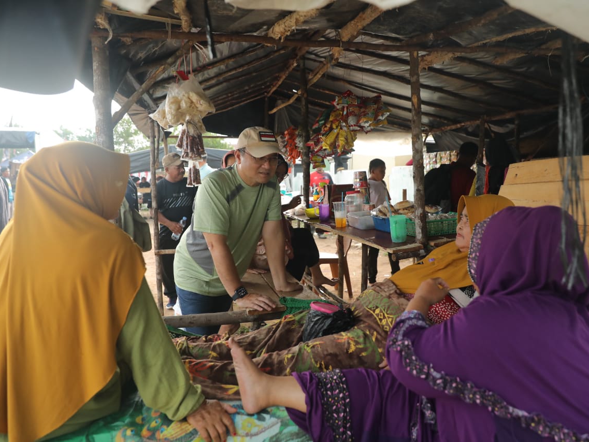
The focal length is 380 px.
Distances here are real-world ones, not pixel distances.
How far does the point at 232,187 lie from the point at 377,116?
2.75 m

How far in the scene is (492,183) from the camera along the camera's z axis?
4.45 metres

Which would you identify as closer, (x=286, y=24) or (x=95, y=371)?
(x=95, y=371)

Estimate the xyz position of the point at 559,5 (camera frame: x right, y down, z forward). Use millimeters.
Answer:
(658, -534, 917)

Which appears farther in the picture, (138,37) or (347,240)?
(347,240)

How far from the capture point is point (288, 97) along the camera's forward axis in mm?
7698

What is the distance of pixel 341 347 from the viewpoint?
6.47ft

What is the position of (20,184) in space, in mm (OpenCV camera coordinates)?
(-889, -120, 1272)

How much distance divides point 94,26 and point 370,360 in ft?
8.47

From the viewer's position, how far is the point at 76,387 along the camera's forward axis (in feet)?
4.32

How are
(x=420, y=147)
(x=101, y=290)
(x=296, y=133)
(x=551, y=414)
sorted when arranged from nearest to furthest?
(x=551, y=414)
(x=101, y=290)
(x=420, y=147)
(x=296, y=133)

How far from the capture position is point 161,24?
103 inches

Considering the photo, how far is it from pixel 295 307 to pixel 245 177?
101 cm

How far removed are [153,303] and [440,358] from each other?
1.03m

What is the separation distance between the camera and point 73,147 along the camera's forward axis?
1.37 meters

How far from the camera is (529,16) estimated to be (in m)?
2.43

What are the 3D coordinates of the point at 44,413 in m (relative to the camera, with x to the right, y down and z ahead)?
(-0.83, 0.64, 1.29)

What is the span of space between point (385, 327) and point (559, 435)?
3.51 feet

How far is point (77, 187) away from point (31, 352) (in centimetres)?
56

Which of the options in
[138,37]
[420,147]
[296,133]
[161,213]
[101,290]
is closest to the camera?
[101,290]

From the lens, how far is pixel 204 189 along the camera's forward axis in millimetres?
2676

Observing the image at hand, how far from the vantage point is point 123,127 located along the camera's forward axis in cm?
3151

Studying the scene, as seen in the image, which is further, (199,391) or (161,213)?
(161,213)
